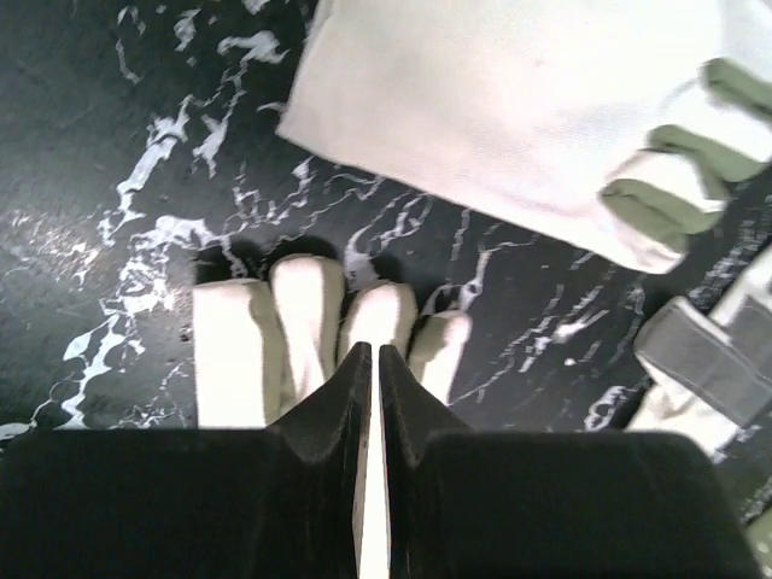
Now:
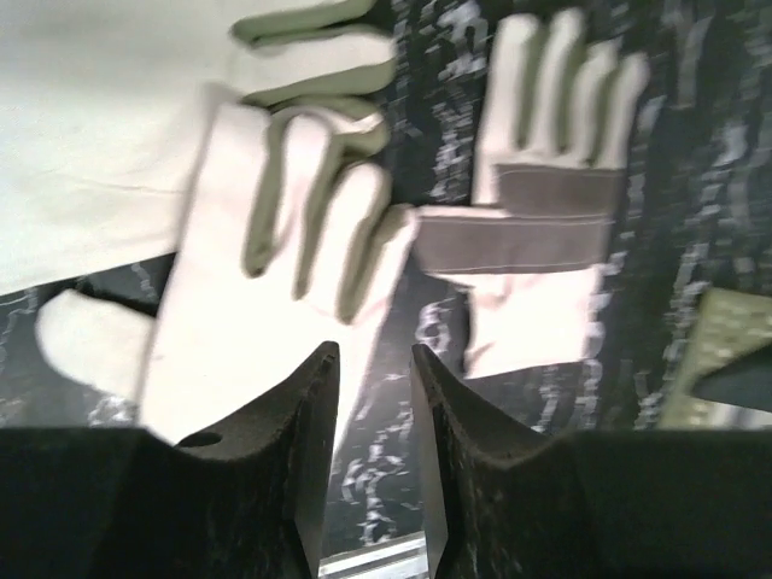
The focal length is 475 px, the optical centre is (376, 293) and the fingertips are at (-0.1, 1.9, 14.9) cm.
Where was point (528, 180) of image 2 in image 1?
[759, 324]
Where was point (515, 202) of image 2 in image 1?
[740, 336]
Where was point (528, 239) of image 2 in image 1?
[727, 374]
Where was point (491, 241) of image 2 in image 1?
[704, 359]
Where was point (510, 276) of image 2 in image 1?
[694, 398]
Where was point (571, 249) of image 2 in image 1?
[745, 401]
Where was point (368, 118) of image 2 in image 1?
[716, 202]
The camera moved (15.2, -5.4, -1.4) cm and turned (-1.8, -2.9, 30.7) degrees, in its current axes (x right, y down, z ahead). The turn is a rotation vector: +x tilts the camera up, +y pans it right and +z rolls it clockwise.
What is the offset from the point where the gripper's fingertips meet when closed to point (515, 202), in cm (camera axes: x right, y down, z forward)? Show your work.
In image 1: (740, 336)
Lens distortion: small
With the camera's turn undone = (740, 336) rotated by (1.8, 2.9, -30.7) degrees = (746, 116)
Parallax in x = 746 − 515 = 231 px
Pixels from centre = 746 − 376 = 370 px
Depth = (focal length × move right − pixels from centre × move ahead) ÷ parallax = (475 × 15.2 − 370 × (-1.4)) ÷ 231 = (7220 − (-518)) ÷ 231 = 7738 ÷ 231 = 33.5 cm
Right of the camera = (x − centre x) × depth ÷ focal length = (515 − 376) × 33.5 ÷ 475 = 9.8 cm
Down from the camera = (y − centre y) × depth ÷ focal length = (202 − 293) × 33.5 ÷ 475 = -6.4 cm
Offset = (right, down, depth) − fingertips = (9.8, -6.4, 33.5) − (-0.1, 1.9, 14.9) = (9.9, -8.3, 18.6) cm
Between the fingers? no
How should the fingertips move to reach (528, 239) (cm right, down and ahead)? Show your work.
In image 1: (727, 374)
Lens distortion: small
With the camera's turn undone = (727, 374) rotated by (1.8, 2.9, -30.7) degrees = (753, 158)
Parallax in x = 753 − 528 = 225 px
Pixels from centre = 753 − 376 = 377 px
Depth = (focal length × move right − pixels from centre × move ahead) ÷ parallax = (475 × 15.2 − 377 × (-1.4)) ÷ 225 = (7220 − (-527.8)) ÷ 225 = 7747.8 ÷ 225 = 34.4 cm
Right of the camera = (x − centre x) × depth ÷ focal length = (528 − 376) × 34.4 ÷ 475 = 11.0 cm
Down from the camera = (y − centre y) × depth ÷ focal length = (239 − 293) × 34.4 ÷ 475 = -3.9 cm
Offset = (right, down, depth) − fingertips = (11.0, -3.9, 34.4) − (-0.1, 1.9, 14.9) = (11.1, -5.8, 19.5) cm
Between the fingers? no
